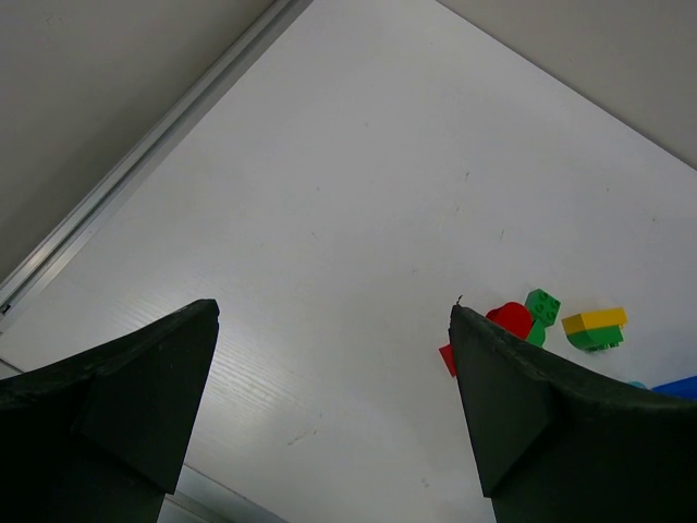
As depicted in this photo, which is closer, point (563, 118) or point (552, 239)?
point (552, 239)

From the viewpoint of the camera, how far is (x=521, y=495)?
0.286 feet

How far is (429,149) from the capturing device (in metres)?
0.541

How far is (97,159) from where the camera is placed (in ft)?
1.467

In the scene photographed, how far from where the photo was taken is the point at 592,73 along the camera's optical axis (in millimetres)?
630

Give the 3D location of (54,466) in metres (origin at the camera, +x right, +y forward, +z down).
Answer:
(-0.048, 0.069, 0.033)

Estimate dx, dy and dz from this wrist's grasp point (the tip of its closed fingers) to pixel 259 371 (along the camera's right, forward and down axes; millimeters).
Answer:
(-77, 249, 82)

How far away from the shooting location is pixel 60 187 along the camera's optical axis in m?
0.418

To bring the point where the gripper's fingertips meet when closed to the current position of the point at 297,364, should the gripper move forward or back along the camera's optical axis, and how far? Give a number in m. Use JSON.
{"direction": "forward", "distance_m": 0.259}

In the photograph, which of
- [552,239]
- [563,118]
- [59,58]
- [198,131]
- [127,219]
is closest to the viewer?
[59,58]

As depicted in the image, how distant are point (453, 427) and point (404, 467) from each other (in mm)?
65

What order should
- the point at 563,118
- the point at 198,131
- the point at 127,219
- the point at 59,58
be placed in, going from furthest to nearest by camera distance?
the point at 563,118
the point at 198,131
the point at 127,219
the point at 59,58

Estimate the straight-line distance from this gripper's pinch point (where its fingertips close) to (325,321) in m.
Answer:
0.284

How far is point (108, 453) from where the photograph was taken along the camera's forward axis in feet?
0.275

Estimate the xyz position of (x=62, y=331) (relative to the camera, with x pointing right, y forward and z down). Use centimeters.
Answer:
(-24.8, 36.8, 5.8)

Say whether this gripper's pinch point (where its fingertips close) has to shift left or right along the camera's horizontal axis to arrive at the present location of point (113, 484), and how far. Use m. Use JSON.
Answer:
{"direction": "left", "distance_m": 0.042}

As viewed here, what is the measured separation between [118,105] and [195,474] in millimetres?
364

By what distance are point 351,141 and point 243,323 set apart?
252 mm

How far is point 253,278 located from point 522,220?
0.342 m

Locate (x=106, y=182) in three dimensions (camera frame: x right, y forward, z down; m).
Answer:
(-0.246, 0.430, -0.084)

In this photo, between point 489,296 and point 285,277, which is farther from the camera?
point 489,296

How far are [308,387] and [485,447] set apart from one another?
31.1 cm

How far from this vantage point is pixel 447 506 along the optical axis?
399mm

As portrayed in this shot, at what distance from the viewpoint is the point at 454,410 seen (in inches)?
17.02

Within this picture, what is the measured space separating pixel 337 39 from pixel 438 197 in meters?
0.256

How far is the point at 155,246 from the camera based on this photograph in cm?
41.2

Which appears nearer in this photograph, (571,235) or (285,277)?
(285,277)
